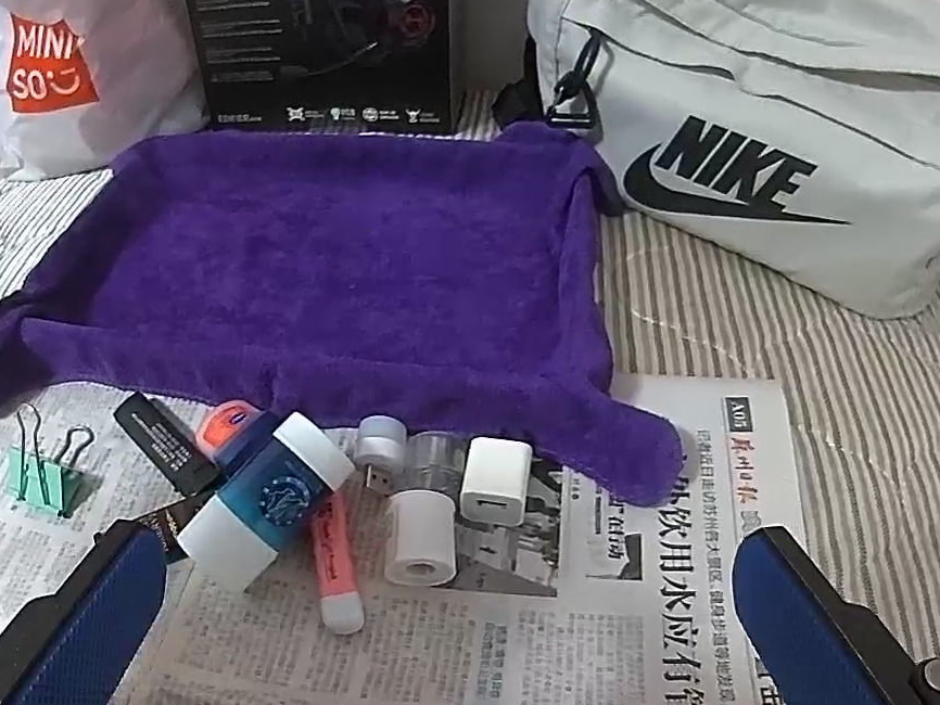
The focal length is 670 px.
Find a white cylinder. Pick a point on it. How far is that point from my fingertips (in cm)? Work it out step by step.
Where the fingertips would meet: at (456, 520), depth ~ 12.9 cm
White cylinder: at (421, 516), depth ~ 25.9 cm
Forward = object depth - fingertip depth = 25.9 - 12.9 = 13.0 cm
Right of the fingertips ~ -1.3 cm
Down from the fingertips ~ 3.5 cm
Distance = sqrt(forward**2 + right**2 + down**2) = sqrt(13.0**2 + (-1.3)**2 + 3.5**2) = 13.5 cm
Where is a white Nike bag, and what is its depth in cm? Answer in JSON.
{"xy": [795, 105], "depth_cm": 32.8}
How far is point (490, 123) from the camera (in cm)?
53.8
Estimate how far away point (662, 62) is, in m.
0.364
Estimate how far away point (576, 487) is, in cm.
29.6
